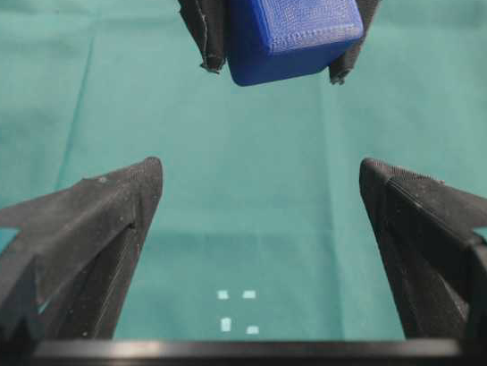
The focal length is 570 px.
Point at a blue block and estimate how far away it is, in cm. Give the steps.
Position in the image: (293, 10)
Endpoints: (230, 11), (358, 11)
Apparent span = 358 - 230 = 128 px
Actual span ≈ 3.7 cm
Distance = focal length * actual span / apparent span = 570 * 3.7 / 128 = 16.5 cm
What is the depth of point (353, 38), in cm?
16.2
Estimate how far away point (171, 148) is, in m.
0.522
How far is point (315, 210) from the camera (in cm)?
48.7
